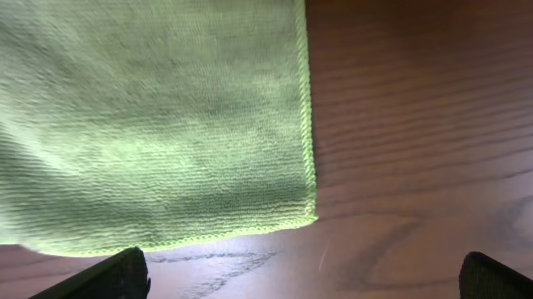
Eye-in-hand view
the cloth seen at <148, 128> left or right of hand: left
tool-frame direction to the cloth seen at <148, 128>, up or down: up
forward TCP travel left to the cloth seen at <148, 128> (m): 0.067
